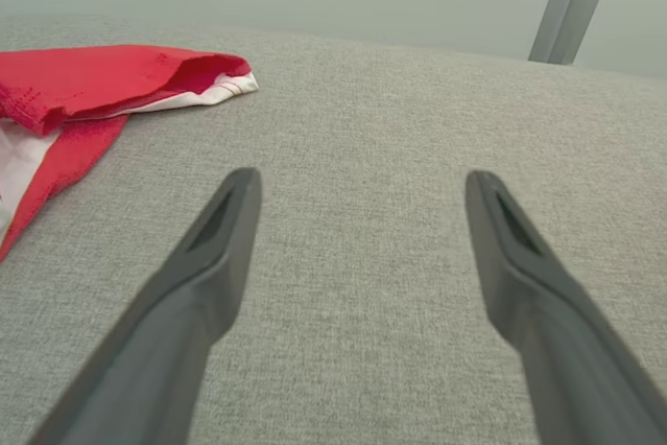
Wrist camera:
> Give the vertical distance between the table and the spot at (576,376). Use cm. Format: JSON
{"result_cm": 12.0}
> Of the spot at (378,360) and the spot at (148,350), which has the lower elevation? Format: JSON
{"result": "spot at (378,360)"}
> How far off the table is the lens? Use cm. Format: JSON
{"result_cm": 17.8}
